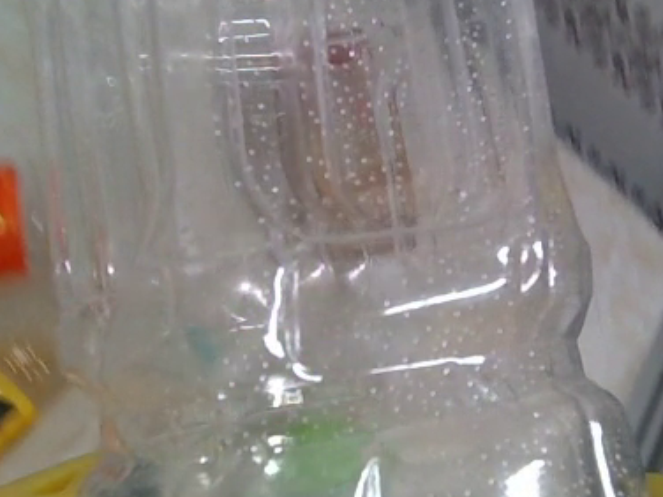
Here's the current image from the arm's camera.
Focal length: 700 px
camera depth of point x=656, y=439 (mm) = 484
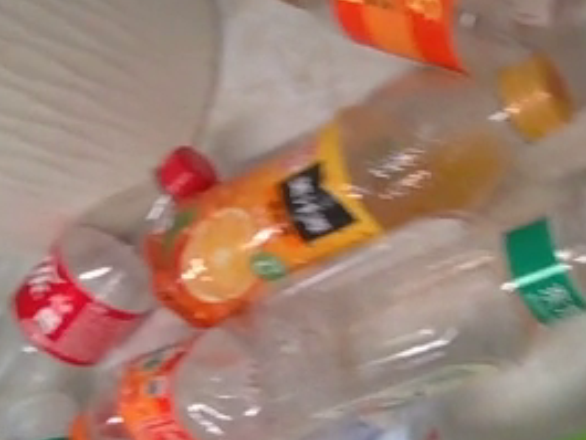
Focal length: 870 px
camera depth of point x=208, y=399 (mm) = 367
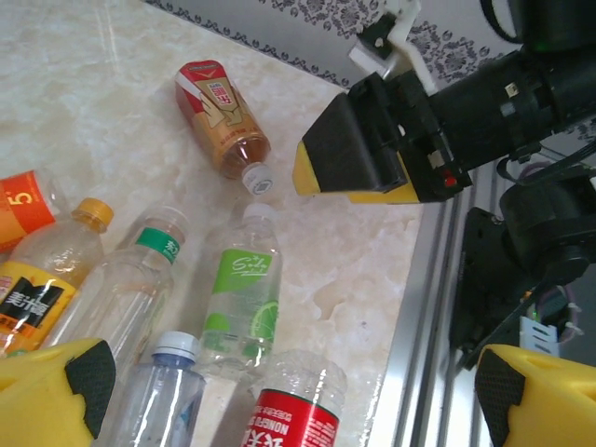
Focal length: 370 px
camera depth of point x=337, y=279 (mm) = 382
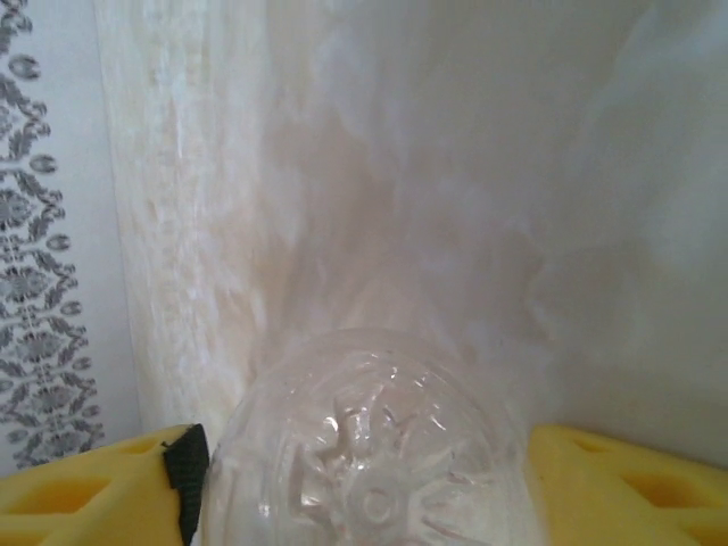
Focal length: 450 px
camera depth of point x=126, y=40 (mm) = 238
